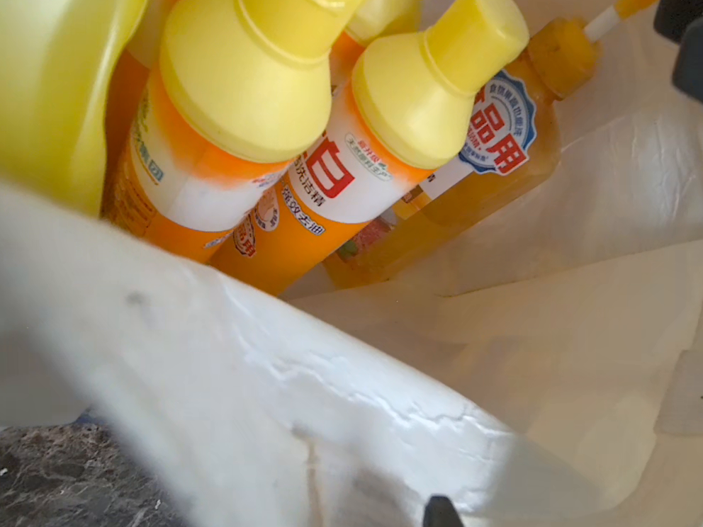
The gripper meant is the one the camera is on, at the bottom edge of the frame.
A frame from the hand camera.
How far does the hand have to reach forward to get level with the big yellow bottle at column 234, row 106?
About 2.7 inches, forward only.
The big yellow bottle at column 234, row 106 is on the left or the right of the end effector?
Going by the photo, left.
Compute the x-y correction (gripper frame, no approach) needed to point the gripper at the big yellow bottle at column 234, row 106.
The gripper should go 1.4 inches left and 2.5 inches up.
